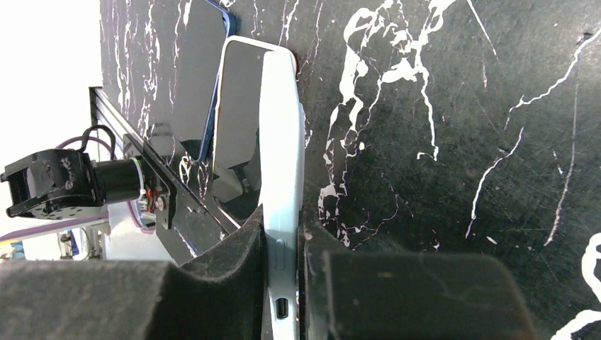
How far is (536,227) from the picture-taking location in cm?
12.3

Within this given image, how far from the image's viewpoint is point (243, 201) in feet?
0.84

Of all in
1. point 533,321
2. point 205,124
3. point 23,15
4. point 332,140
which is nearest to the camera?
point 533,321

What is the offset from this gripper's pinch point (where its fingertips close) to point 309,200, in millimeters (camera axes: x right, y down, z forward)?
(14, 2, 68)

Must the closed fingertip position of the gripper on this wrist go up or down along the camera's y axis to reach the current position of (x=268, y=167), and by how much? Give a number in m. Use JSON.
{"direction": "up", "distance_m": 0.019}

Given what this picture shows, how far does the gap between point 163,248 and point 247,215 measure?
27.9cm

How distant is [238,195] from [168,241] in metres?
0.24

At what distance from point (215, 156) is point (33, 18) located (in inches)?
20.60

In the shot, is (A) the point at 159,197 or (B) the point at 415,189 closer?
(B) the point at 415,189

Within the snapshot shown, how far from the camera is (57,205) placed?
363mm

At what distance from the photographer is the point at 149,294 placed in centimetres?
3.2

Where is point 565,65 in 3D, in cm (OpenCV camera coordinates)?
(9.6, -3.9, 11.0)

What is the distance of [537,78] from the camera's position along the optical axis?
0.12m

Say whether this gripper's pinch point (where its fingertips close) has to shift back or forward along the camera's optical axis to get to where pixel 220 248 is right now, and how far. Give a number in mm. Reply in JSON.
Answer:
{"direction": "back", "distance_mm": 61}

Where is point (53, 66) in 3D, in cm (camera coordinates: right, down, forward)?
(-46.9, -20.3, 57.6)

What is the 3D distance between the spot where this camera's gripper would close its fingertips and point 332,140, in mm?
65

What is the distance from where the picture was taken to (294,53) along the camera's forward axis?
0.21 meters

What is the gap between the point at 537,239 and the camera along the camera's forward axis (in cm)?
12.3

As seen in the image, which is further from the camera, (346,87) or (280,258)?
(346,87)

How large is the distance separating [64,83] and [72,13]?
5.22 inches

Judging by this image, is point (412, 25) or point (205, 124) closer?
point (412, 25)

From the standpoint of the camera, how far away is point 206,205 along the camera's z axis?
336 mm

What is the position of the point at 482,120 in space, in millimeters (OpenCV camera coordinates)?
(78, -23, 132)

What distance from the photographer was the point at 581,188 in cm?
11.2

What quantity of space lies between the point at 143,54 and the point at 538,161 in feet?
1.47

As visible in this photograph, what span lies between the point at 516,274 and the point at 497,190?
3.7 centimetres

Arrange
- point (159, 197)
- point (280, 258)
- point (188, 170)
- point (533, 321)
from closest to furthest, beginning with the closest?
point (280, 258) → point (533, 321) → point (188, 170) → point (159, 197)
